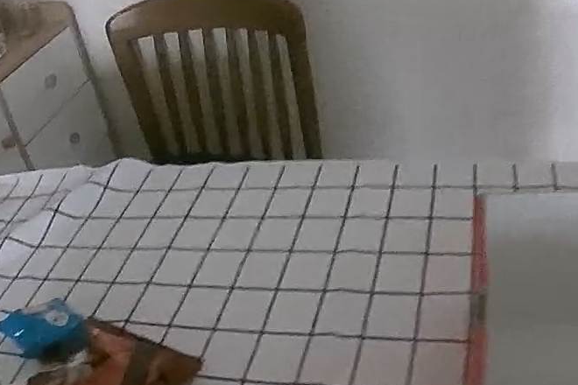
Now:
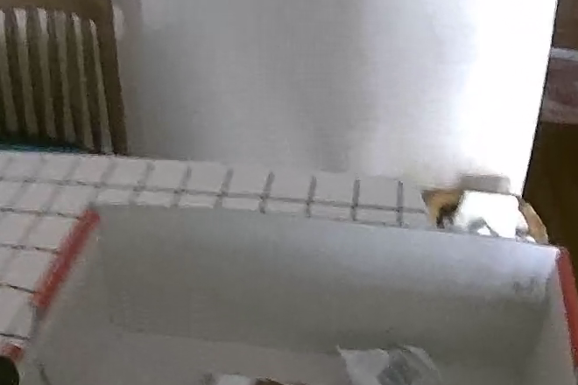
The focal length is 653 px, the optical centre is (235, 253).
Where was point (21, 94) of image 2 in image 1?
[201, 116]
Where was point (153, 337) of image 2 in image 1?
[513, 322]
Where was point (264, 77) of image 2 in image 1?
[447, 82]
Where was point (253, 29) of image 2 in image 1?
[433, 35]
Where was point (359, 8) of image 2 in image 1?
[533, 7]
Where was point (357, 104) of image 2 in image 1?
[536, 102]
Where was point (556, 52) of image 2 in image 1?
out of view
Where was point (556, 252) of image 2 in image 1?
out of view
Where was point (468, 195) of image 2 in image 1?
out of view
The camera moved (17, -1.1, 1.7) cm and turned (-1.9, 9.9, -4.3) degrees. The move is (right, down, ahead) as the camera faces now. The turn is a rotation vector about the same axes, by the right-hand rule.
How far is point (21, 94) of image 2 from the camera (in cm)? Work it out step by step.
In image 1: (201, 116)
Lens distortion: too large to triangulate
Estimated depth ≈ 128.5 cm
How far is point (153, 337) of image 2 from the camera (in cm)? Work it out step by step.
In image 1: (513, 322)
Lens distortion: too large to triangulate
Estimated depth ≈ 43.7 cm
